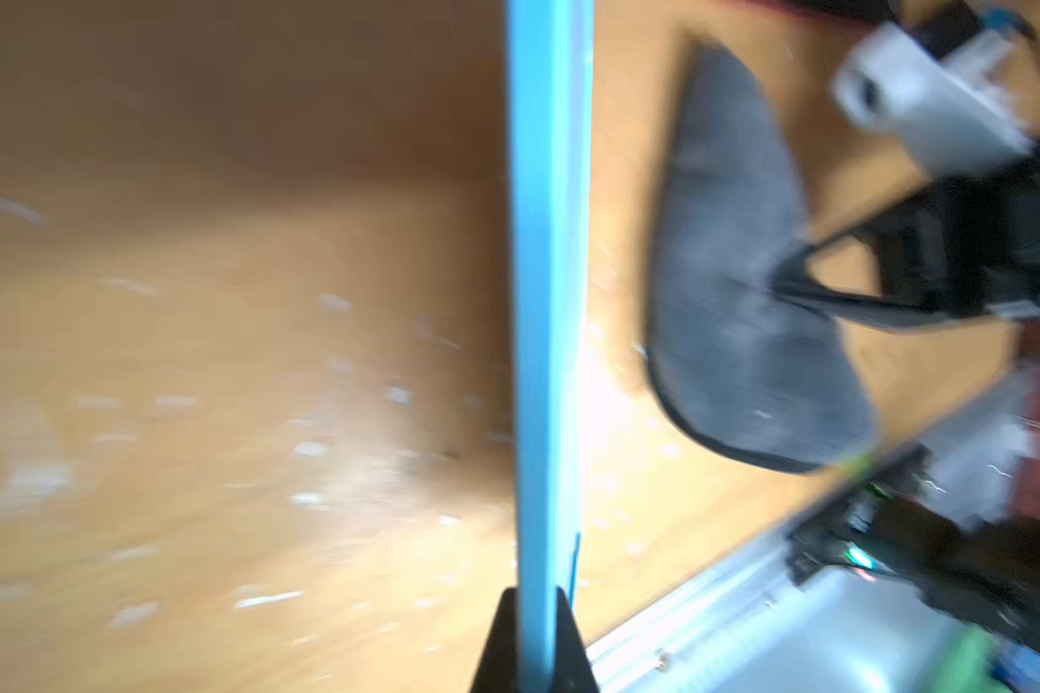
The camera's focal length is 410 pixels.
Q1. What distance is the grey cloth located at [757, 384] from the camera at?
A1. I'd say 0.238 meters.

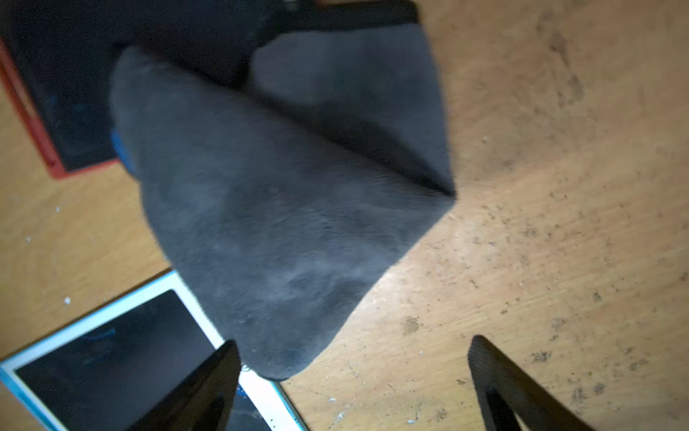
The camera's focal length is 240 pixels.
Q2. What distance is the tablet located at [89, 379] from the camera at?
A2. I'd say 0.231 meters.

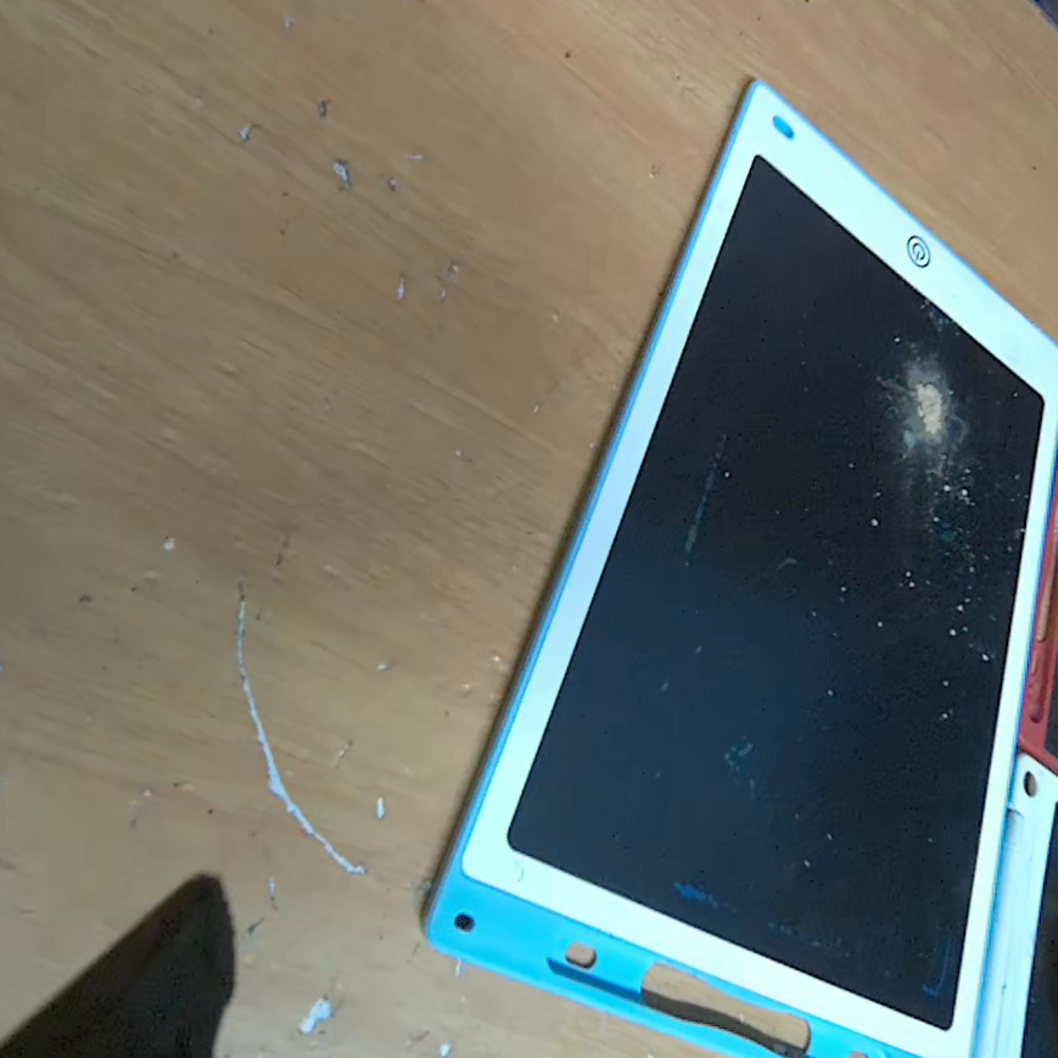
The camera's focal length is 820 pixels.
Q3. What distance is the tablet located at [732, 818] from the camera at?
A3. I'd say 0.241 meters.

